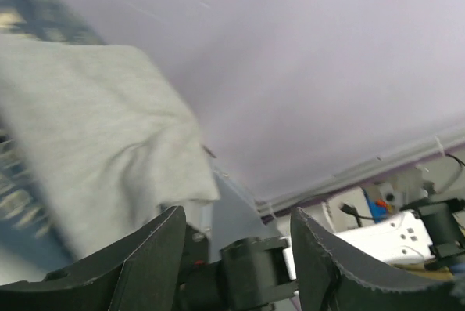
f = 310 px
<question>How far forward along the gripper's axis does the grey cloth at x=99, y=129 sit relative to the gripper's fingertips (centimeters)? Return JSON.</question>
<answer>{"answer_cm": 14}</answer>
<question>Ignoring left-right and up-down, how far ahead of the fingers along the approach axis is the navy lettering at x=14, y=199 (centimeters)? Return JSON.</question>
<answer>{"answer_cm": 4}</answer>
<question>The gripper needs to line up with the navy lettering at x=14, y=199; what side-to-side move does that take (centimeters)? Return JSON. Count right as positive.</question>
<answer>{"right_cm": -16}</answer>
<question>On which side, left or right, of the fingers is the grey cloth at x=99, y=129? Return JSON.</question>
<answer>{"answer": "left"}</answer>
